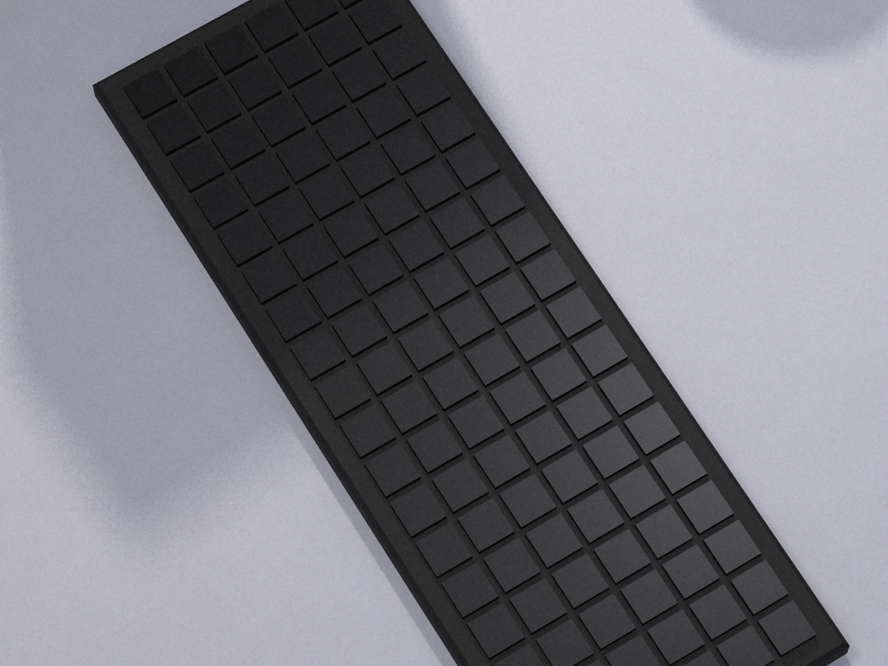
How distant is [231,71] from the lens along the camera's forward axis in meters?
1.402

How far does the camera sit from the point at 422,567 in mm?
1324

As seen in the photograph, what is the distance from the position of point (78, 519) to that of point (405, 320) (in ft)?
0.492

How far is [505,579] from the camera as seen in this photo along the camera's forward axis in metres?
1.319

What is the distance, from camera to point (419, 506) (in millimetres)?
1330

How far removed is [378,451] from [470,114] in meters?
0.149

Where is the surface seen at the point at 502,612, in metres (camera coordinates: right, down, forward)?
(0.022, 0.107, 1.314)

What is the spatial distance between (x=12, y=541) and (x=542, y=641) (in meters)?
0.211

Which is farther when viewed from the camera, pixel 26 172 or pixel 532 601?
pixel 26 172

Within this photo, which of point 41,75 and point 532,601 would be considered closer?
point 532,601

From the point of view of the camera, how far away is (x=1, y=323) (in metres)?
1.377

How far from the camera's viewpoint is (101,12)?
1.428m

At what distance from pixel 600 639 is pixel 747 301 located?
0.522 ft

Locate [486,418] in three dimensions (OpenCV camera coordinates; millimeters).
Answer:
(17, 33, 1343)

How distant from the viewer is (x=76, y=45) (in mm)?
1423

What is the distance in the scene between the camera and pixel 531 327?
1.357 meters

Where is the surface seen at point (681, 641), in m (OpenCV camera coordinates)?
(0.090, 0.117, 1.309)

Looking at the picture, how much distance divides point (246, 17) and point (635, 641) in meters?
0.308

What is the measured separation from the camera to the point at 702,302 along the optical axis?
1379 mm

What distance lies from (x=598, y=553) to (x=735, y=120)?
201 mm
